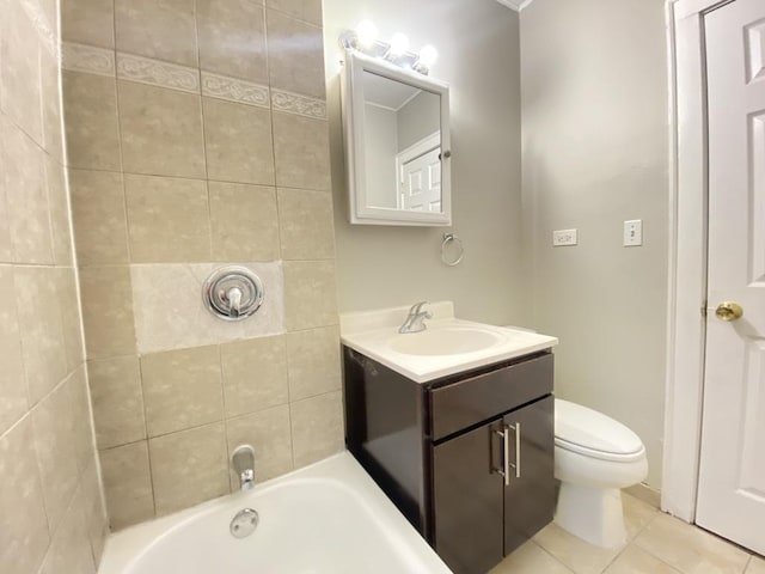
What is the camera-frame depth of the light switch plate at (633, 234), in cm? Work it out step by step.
Edge pixels: (632, 219), (632, 246)
Physical size across the view ≈ 11.9 cm
Size in pixels = 246 - 219 = 27 px
Focal length ≈ 310 px
Depth = focal length · physical size / size in pixels = 310 · 11.9 / 27 = 136.6 cm
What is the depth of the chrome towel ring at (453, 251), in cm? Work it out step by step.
Edge pixels: (452, 232), (452, 266)
Physical size across the view ≈ 17.0 cm
Size in pixels = 266 - 232 = 34 px
Depth = focal length · physical size / size in pixels = 310 · 17.0 / 34 = 155.0 cm
